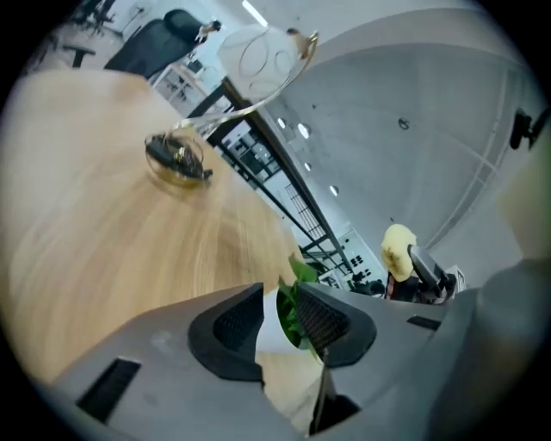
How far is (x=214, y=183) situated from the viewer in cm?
38.3

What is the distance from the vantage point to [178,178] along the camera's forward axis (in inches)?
9.30

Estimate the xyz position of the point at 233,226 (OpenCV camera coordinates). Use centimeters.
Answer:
(-12.3, 1.8, 35.2)

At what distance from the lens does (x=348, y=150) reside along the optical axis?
12.994 feet

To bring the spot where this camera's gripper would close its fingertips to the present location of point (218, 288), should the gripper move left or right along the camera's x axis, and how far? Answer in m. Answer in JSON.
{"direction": "left", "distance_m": 0.112}

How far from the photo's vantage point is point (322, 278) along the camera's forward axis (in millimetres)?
2025

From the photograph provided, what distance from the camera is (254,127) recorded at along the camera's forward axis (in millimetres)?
554

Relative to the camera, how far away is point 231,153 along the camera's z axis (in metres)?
0.633

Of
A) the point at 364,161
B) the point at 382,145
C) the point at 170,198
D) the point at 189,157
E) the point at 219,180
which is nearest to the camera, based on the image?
the point at 170,198

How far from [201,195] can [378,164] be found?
451.7 cm

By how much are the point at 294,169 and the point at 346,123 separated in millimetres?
3955

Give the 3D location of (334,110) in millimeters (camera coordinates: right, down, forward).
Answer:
(1712, -3301, 3072)

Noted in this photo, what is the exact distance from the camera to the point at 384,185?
3.412 m

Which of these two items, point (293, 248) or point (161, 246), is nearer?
point (161, 246)

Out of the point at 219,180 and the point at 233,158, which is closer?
the point at 219,180

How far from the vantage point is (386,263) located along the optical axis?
158 mm

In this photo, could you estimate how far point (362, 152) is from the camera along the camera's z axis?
11.064 ft

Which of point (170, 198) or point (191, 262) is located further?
point (170, 198)

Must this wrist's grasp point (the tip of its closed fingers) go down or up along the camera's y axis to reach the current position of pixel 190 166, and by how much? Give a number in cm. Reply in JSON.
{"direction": "up", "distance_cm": 18.0}

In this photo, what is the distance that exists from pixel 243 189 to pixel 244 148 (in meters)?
7.861

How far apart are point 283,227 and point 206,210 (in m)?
0.542

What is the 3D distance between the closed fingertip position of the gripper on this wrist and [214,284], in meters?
0.160

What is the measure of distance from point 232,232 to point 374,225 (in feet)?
20.469

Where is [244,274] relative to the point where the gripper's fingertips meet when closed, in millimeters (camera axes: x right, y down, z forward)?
(-83, 72, 170)

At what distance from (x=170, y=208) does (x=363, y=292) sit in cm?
144.3

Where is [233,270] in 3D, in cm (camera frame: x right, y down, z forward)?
(-9.3, 10.9, 25.8)

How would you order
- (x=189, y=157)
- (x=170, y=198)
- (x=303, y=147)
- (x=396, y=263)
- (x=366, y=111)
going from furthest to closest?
(x=303, y=147) > (x=366, y=111) > (x=189, y=157) > (x=170, y=198) > (x=396, y=263)
